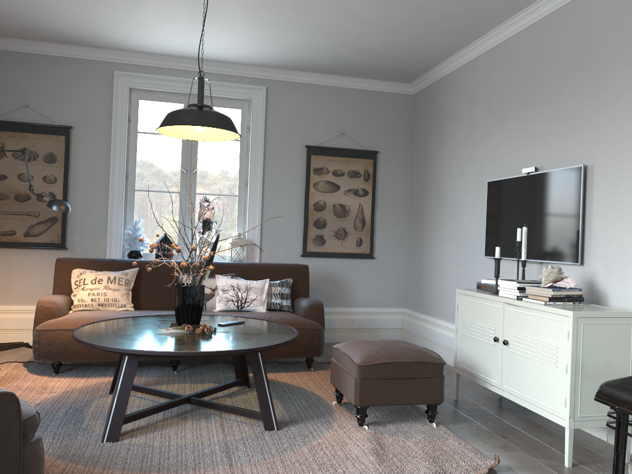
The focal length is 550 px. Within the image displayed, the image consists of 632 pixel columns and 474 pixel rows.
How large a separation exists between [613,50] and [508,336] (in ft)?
5.74

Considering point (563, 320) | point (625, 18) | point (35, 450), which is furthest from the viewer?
point (625, 18)

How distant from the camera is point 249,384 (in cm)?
376

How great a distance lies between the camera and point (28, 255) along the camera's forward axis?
16.3ft

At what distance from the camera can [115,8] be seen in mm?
4122

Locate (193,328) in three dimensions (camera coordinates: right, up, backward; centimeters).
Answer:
(-72, -56, -320)

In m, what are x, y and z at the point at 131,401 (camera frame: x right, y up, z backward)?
(-1.13, -1.03, -3.37)

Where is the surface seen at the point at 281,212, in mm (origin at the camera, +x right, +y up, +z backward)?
(-353, 211, -5540)

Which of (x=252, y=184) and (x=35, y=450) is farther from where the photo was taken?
(x=252, y=184)

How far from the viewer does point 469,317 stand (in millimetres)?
3577

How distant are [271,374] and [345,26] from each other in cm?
277

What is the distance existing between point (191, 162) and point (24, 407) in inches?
146

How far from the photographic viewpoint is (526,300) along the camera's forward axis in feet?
10.1

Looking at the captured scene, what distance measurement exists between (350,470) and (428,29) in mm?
3315

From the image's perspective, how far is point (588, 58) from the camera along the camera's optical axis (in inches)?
132

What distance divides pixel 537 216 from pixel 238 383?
231cm

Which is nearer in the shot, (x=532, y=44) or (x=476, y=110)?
(x=532, y=44)

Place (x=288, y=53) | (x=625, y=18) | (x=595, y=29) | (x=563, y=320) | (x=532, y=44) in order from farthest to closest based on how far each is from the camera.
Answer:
(x=288, y=53) → (x=532, y=44) → (x=595, y=29) → (x=625, y=18) → (x=563, y=320)

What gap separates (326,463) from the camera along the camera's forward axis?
2555 mm

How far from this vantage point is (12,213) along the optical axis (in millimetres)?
4910

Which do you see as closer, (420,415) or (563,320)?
(563,320)

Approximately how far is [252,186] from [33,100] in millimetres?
2129

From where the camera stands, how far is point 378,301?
19.0 feet
